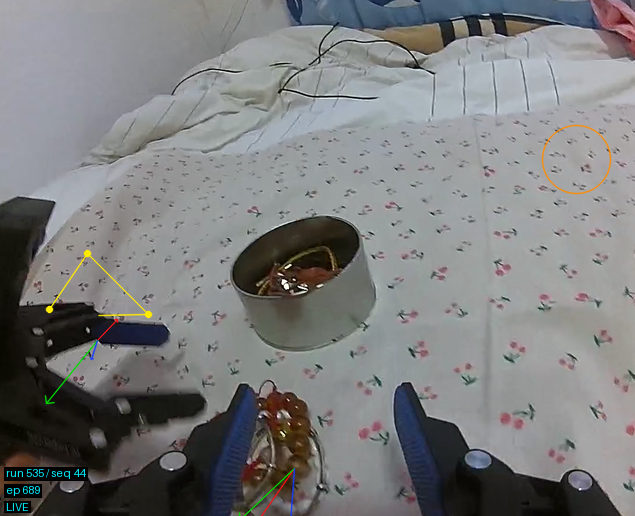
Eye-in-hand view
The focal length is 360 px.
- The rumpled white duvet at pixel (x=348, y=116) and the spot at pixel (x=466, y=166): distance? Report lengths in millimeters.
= 311
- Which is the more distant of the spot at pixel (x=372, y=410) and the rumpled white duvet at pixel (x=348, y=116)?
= rumpled white duvet at pixel (x=348, y=116)
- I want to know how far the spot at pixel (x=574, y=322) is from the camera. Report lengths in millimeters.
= 167
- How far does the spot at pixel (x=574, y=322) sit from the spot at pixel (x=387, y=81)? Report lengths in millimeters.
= 693
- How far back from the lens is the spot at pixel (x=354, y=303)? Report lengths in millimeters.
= 231
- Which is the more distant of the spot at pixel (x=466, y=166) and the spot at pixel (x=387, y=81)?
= spot at pixel (x=387, y=81)
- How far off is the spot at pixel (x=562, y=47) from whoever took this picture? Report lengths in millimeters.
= 586
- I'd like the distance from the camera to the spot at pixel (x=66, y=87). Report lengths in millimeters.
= 660
